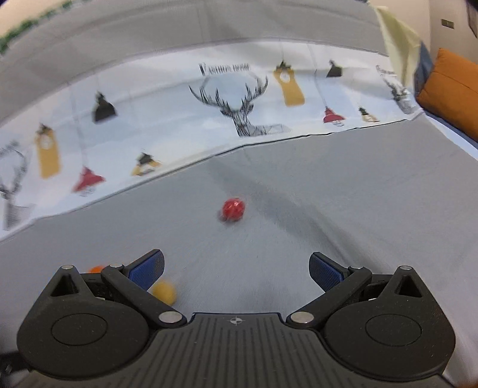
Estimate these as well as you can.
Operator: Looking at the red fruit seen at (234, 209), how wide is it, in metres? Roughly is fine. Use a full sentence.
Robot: The width of the red fruit seen at (234, 209) is 0.03 m.
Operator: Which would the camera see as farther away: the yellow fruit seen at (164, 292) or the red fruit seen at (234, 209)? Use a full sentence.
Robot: Depth comparison of the yellow fruit seen at (164, 292) and the red fruit seen at (234, 209): the farther is the red fruit.
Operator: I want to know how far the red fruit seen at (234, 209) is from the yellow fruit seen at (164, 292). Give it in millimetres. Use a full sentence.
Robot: The Euclidean distance from the red fruit seen at (234, 209) to the yellow fruit seen at (164, 292) measures 135 mm.
